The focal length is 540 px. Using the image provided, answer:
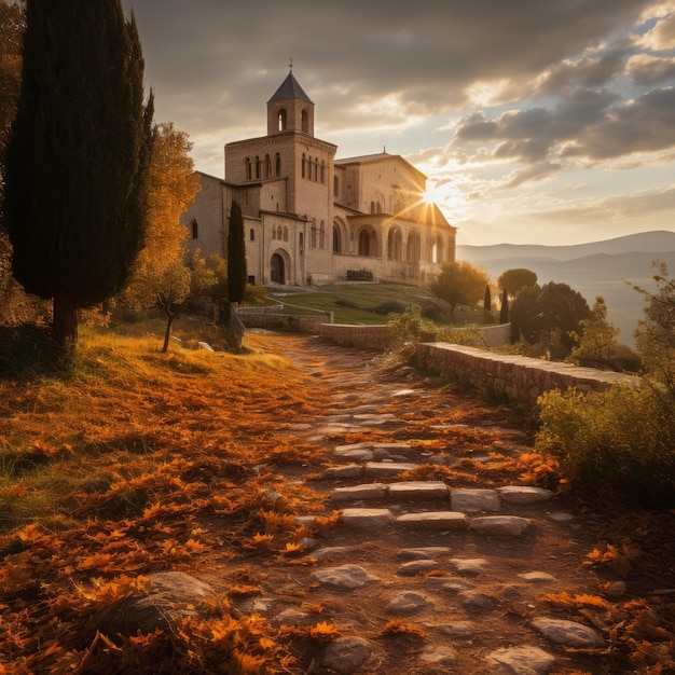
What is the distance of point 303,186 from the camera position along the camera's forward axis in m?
52.6

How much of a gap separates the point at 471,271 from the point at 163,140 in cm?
3880

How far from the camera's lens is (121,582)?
9.89 feet

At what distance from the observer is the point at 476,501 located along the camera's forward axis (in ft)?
14.9

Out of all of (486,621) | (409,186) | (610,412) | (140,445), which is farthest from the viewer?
(409,186)

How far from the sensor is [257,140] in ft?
175

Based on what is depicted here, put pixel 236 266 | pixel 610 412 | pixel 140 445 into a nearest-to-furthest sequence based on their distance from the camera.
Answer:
1. pixel 610 412
2. pixel 140 445
3. pixel 236 266

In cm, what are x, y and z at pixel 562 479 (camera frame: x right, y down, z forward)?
(199, 125, 473)

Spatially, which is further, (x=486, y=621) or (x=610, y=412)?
(x=610, y=412)

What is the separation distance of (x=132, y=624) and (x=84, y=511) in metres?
2.18

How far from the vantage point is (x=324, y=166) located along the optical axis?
54531 mm

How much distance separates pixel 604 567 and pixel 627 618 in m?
0.65

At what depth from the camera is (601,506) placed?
168 inches

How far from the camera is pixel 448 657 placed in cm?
254

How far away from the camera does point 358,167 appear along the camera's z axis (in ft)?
220

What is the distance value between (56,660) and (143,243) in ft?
27.0

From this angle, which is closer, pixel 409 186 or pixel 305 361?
pixel 305 361

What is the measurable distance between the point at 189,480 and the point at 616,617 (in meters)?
3.90

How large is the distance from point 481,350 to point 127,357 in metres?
6.87

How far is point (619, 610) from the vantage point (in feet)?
9.44

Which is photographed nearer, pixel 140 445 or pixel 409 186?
pixel 140 445

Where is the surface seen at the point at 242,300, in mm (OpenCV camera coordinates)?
(-4431, -1727, 24859)

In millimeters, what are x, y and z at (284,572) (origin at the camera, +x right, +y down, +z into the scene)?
(-348, 1527, 3486)
